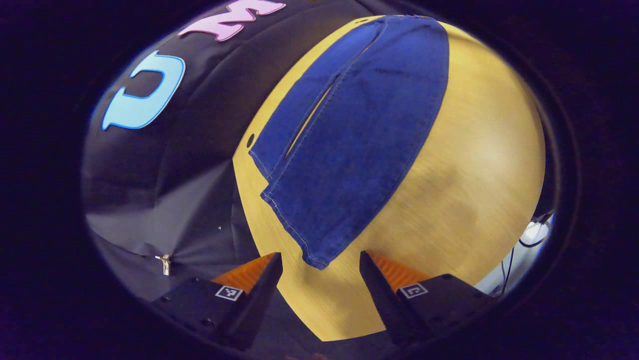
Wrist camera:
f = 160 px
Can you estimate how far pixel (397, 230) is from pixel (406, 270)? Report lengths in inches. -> 2.2 inches
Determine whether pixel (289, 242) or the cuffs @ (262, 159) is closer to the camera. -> pixel (289, 242)
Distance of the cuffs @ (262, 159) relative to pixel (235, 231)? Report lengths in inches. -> 14.7 inches
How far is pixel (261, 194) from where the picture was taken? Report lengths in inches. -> 12.5 inches
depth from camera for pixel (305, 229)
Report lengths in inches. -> 8.8 inches
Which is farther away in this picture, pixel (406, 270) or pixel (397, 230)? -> pixel (397, 230)
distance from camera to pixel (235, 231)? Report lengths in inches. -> 20.8 inches
